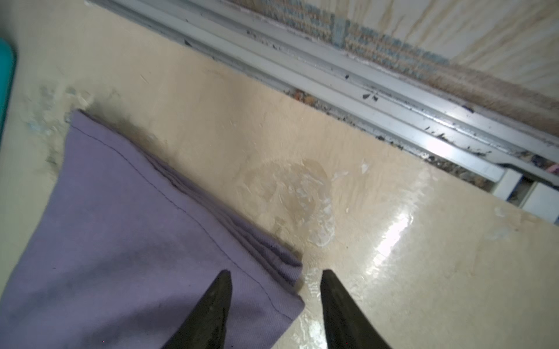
Sideways adjustment for the cloth at (105, 226)? Use cm. Left: 15.0 centimeters.
fingertips to the cloth at (105, 226), forward component along the tool axis only? Use cm. About 7.0 centimeters.
